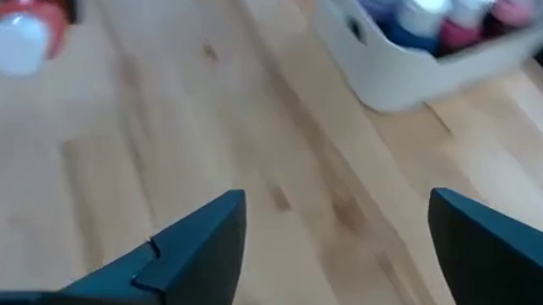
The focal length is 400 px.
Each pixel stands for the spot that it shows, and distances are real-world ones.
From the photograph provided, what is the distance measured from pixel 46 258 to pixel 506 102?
0.364 m

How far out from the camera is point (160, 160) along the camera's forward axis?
297mm

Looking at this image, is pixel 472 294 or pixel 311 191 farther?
pixel 311 191

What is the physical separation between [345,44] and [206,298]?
0.268 m

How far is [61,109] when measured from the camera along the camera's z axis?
0.314 meters

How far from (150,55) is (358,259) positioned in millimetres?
232

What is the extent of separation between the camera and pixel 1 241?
267 millimetres

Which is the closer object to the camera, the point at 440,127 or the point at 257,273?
the point at 257,273

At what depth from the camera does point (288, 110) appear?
32.0 cm

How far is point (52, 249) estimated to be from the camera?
10.44 inches

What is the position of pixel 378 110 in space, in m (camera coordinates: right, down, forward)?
(0.087, -0.034, 0.319)

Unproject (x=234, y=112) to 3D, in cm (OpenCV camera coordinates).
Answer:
(-2.8, -3.2, 31.8)

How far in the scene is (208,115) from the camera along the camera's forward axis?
0.316 m

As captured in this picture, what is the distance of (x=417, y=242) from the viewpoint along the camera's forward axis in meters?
0.271

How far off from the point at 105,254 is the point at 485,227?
0.241 metres

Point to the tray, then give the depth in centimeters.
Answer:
[448, 39], 26.5 centimeters

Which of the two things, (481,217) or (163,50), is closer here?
(481,217)

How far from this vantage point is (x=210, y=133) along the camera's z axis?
30.8 centimetres

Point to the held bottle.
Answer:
[25,31]
